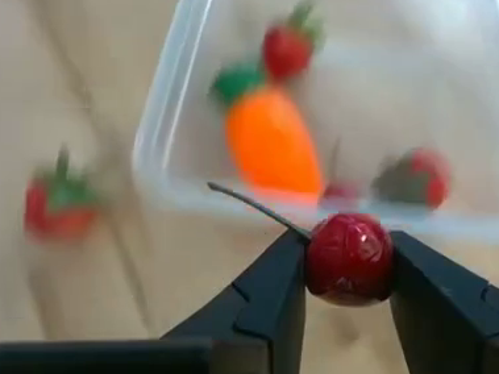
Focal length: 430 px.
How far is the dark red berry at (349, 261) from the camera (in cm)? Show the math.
Real size ≈ 2.0 cm
Edges: (349, 213), (349, 304)
Apparent size = 304 − 213 = 91 px
Depth = focal length × real size / apparent size = 430 × 2.0 / 91 = 9.5 cm
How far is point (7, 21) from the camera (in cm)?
28.2
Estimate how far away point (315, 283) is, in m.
0.093
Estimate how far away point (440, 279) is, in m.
0.078
